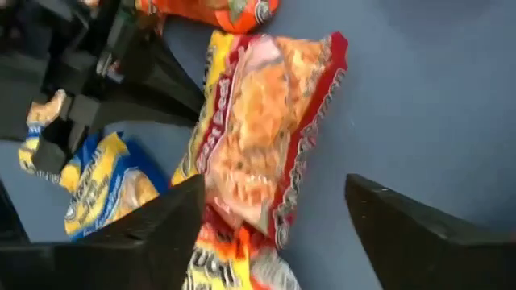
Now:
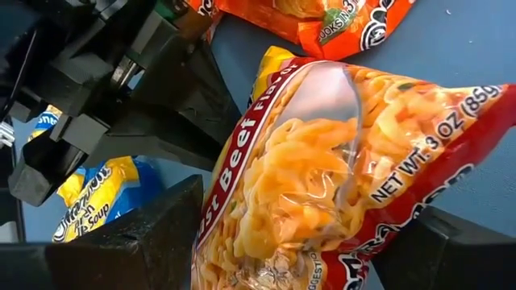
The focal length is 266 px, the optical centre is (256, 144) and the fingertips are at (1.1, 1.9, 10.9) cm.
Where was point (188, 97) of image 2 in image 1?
[155, 71]
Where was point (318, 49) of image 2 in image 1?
[231, 26]
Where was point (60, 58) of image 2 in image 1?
[65, 55]
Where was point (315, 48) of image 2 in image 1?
[230, 26]
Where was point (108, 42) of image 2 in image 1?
[92, 41]
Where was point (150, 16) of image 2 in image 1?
[115, 20]
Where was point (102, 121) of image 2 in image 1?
[95, 97]
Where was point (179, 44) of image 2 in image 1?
[139, 35]
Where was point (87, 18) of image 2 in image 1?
[76, 27]
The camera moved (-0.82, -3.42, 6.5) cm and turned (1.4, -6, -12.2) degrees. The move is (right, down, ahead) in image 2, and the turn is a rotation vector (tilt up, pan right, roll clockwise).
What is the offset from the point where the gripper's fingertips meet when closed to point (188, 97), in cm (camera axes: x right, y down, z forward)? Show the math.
In image 1: (155, 71)
Lens distortion: small
With the camera's turn undone = (155, 71) rotated by (-1.4, 6, 12.2) degrees = (202, 64)
Disparity in y = 64 - 97 = -33 px
Pixels from centre = 64 - 144 = -80 px
Depth = (focal length * move down - pixels from centre * move ahead) / disparity = (266 * (-3.42) - (-80) * 6.5) / (-33) = (-909.72 - (-520)) / (-33) = -389.72 / (-33) = 11.8 cm
Right of the camera = (x - centre x) * depth / focal length = (188 - 256) * 11.8 / 266 = -3.0 cm
Down from the camera = (y - centre y) * depth / focal length = (97 - 144) * 11.8 / 266 = -2.1 cm
Offset = (right, down, depth) - fingertips = (-3.0, -2.1, 11.8) - (1.1, 1.9, 10.9) = (-4.1, -4.0, 0.9) cm
Between the fingers? no
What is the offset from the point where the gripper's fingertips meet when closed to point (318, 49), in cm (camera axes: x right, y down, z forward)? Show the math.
In image 1: (231, 26)
Lens distortion: small
With the camera's turn undone = (231, 26) rotated by (-1.4, 6, 12.2) degrees = (283, 34)
Disparity in x = 283 - 318 = -35 px
Pixels from centre = 283 - 256 = 27 px
Depth = (focal length * move right - pixels from centre * move ahead) / disparity = (266 * (-0.82) - 27 * 6.5) / (-35) = (-218.12 - 175.5) / (-35) = -393.62 / (-35) = 11.2 cm
Right of the camera = (x - centre x) * depth / focal length = (318 - 256) * 11.2 / 266 = 2.6 cm
Down from the camera = (y - centre y) * depth / focal length = (49 - 144) * 11.2 / 266 = -4.0 cm
Offset = (right, down, depth) - fingertips = (2.6, -4.0, 11.2) - (1.1, 1.9, 10.9) = (1.5, -5.9, 0.3) cm
Between the fingers? no
